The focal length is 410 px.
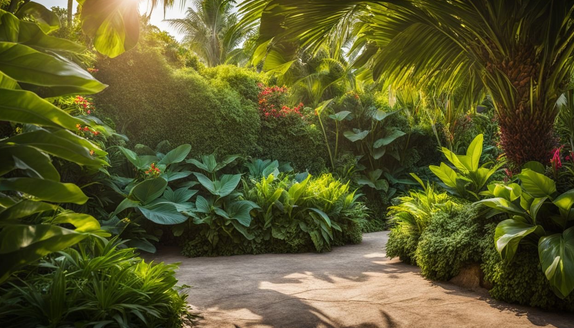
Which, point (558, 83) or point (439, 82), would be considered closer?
point (558, 83)

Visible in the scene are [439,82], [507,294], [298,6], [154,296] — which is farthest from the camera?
[439,82]

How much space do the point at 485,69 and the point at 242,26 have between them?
2719 millimetres

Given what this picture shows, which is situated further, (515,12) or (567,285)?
(515,12)

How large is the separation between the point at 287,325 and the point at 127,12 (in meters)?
2.25

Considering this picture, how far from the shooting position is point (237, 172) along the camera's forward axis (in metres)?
7.89

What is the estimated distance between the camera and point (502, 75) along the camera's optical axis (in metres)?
4.02

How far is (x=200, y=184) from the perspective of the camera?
742 centimetres

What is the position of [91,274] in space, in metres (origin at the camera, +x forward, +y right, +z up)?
(2.54, -1.19, -0.67)

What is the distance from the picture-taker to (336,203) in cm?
691

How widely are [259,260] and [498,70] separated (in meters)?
3.68

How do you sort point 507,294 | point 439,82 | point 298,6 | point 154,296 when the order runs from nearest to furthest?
point 154,296 → point 507,294 → point 298,6 → point 439,82

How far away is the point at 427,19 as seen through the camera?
4.33m

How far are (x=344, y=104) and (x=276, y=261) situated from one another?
647cm

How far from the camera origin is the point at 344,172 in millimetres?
9938

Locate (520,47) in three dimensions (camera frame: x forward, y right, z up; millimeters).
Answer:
(3900, 2226, 1109)

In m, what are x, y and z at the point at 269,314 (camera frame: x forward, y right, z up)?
(3.18, -0.13, -1.15)

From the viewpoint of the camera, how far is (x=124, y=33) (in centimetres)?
227

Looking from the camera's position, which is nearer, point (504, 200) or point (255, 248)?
point (504, 200)

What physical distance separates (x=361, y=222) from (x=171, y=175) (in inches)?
129

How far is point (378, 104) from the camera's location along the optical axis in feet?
37.0

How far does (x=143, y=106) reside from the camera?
7376 millimetres

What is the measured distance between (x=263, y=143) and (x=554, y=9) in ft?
20.0
